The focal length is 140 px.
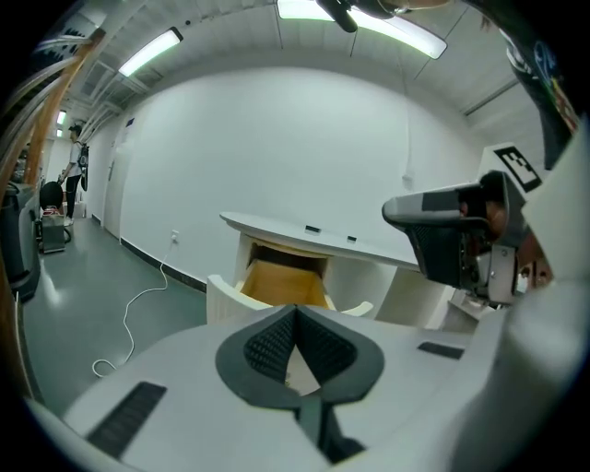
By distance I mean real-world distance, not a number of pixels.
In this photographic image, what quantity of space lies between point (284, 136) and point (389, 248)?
1114mm

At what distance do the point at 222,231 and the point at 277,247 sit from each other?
0.82 meters

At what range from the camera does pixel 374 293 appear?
91.8cm

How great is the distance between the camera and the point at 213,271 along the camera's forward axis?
1032 millimetres

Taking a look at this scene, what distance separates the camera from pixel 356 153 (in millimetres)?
849

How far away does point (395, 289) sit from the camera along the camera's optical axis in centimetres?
62.4

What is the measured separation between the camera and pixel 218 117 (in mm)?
905

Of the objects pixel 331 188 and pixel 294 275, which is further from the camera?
pixel 331 188

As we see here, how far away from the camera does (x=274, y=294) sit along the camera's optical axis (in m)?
0.48

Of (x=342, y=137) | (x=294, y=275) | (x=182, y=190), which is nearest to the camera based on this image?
(x=294, y=275)

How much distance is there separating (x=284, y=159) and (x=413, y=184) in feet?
3.22

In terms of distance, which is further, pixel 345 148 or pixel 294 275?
pixel 345 148

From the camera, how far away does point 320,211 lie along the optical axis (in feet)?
3.00

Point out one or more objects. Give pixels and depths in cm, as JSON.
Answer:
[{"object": "open drawer", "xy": [277, 281], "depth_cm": 47.7}]

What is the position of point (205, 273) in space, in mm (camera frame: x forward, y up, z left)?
(1042, -320, 769)

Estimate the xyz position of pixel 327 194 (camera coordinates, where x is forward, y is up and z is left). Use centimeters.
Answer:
(89.8, 28.3, -21.8)

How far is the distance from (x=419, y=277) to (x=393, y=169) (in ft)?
2.54

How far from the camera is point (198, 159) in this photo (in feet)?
3.14
